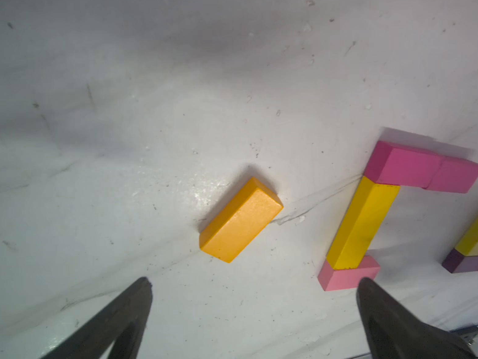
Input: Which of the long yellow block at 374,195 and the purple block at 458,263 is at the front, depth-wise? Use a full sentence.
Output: When the long yellow block at 374,195 and the purple block at 458,263 are compared by distance to the camera, the closer is the long yellow block.
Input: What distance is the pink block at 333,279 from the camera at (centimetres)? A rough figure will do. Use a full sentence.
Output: The range from the camera to the pink block at 333,279 is 20 centimetres.
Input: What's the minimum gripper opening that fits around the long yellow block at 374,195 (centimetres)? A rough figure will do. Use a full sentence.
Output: Side to side, the width of the long yellow block at 374,195 is about 3 centimetres.
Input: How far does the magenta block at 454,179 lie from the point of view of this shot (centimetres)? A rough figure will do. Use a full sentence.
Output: Along the camera's viewing axis, the magenta block at 454,179 is 18 centimetres out.
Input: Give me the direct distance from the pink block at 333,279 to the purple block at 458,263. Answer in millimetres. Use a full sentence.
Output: The distance separating the pink block at 333,279 and the purple block at 458,263 is roughly 197 millimetres.
